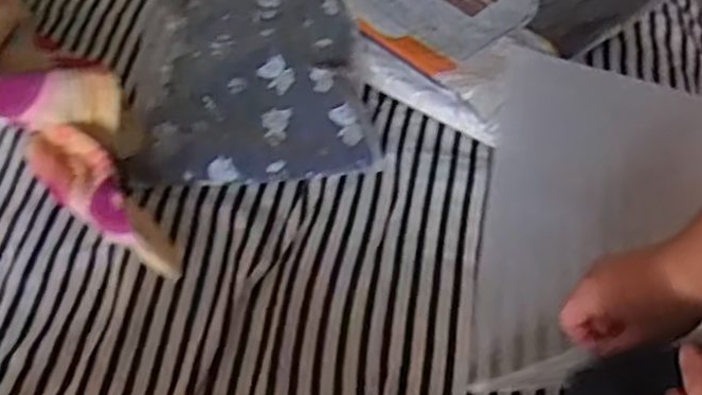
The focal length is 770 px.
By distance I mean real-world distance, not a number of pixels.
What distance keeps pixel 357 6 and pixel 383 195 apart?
256mm

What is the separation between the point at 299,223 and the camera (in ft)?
2.494

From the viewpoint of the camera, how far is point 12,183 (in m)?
0.758

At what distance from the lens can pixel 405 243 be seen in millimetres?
766

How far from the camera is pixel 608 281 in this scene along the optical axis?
58.5 centimetres

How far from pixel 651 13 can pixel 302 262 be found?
20.60 inches

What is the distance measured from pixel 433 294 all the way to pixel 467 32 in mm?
309

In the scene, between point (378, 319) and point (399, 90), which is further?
point (399, 90)

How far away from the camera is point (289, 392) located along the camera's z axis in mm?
667

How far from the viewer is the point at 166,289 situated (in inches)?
27.48

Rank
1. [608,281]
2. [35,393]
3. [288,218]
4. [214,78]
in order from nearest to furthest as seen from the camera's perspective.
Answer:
[608,281] → [35,393] → [288,218] → [214,78]

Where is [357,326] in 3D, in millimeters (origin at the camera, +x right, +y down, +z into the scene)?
(4, 118, 714)

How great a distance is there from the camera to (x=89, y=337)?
687 mm

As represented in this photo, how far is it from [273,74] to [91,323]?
1.097 feet

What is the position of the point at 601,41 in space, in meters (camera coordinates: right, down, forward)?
(0.279, -0.176, 0.884)

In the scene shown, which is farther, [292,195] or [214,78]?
[214,78]

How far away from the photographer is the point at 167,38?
35.72 inches

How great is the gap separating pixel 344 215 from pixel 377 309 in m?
0.101

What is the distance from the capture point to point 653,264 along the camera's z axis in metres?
0.562

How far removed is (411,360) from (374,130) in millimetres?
242

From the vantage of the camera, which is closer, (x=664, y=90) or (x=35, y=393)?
(x=35, y=393)

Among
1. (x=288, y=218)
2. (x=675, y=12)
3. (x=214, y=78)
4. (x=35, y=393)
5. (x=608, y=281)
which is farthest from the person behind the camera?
(x=675, y=12)

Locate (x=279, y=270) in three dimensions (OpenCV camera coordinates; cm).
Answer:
(-7.0, 6.9, 73.1)
